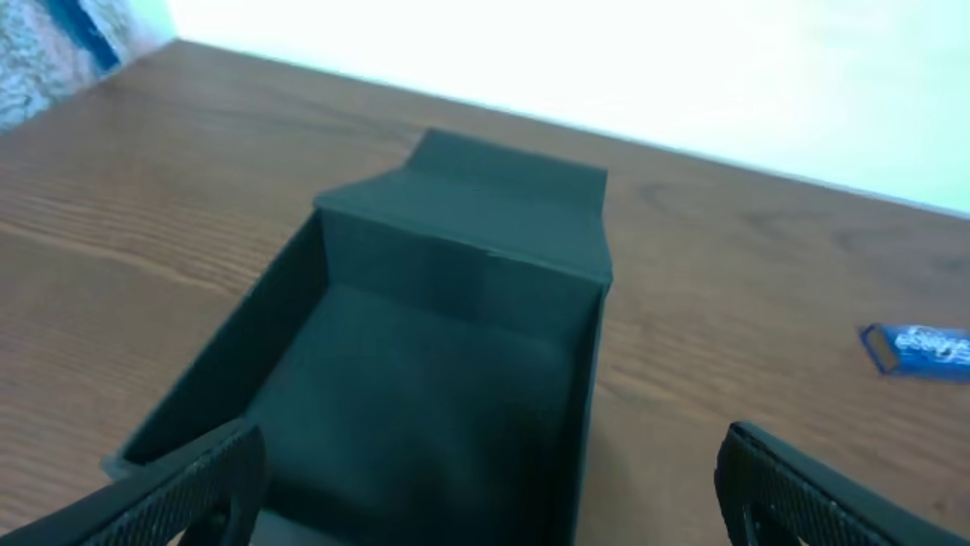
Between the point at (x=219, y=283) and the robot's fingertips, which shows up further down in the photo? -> The robot's fingertips.
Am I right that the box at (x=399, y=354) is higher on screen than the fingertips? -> Yes.
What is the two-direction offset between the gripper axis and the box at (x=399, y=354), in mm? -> 62 millimetres left and 129 millimetres down.
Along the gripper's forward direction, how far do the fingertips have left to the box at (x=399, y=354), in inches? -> 8.4 inches.
